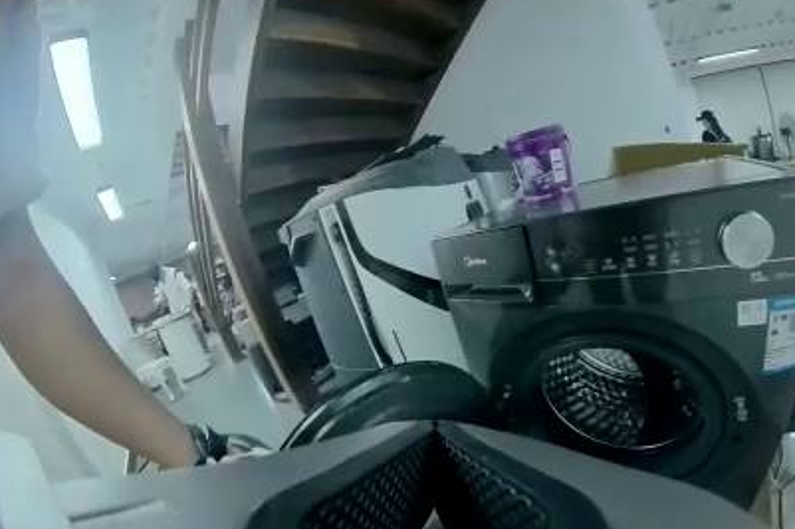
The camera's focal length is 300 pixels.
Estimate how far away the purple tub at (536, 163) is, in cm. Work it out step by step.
Physical size: about 14.7 cm
Edges: (514, 173), (570, 157)
Size in the image = sqrt((570 - 514)^2 + (173 - 157)^2) = 58 px
Depth = focal length * physical size / size in the image = 300 * 14.7 / 58 = 76.0 cm
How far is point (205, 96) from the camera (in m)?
1.161
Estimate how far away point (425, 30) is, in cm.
144.2
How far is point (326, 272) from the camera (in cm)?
93.6
